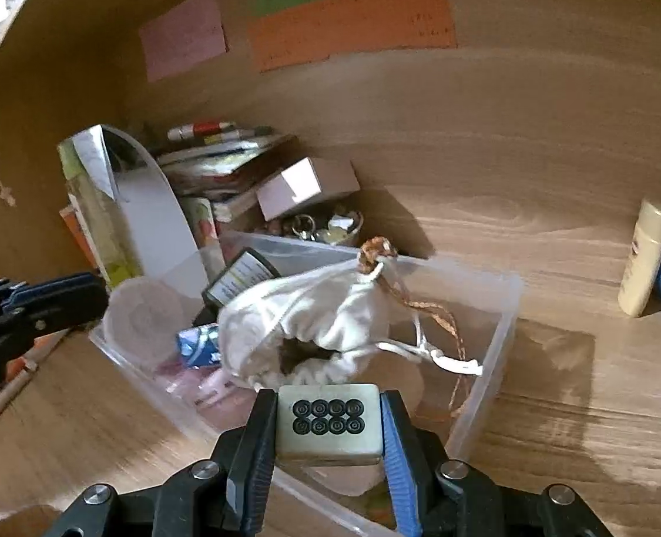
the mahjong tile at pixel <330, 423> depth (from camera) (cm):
10.3
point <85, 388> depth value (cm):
27.6
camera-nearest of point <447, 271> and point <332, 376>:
point <332, 376>
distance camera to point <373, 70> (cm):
29.0
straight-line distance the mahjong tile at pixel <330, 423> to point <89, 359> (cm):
33.5
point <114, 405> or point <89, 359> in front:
point <114, 405>
